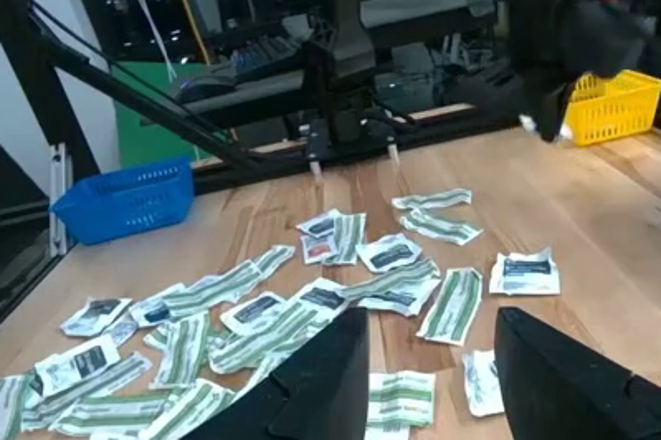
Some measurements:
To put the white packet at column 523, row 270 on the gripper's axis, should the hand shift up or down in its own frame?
down
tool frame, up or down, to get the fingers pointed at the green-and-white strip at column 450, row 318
down
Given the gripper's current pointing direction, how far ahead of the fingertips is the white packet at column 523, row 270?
around 28.2 cm
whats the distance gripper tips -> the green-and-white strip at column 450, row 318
around 27.3 cm
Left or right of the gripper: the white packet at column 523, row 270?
right
